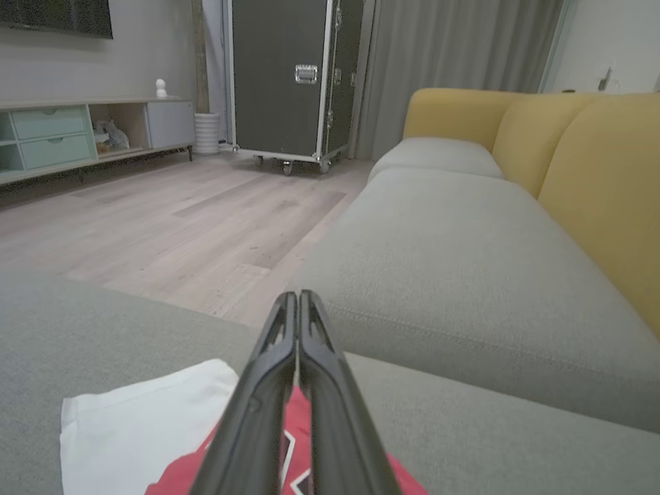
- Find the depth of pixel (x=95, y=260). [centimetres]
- 118.6 centimetres.
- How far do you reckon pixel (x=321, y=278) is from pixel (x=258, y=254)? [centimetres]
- 85.5 centimetres.
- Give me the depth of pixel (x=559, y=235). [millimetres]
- 827 millimetres.
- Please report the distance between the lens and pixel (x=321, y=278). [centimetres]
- 55.3 centimetres.
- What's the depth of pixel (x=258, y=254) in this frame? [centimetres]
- 136.1 centimetres.
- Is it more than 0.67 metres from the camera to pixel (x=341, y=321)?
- No.
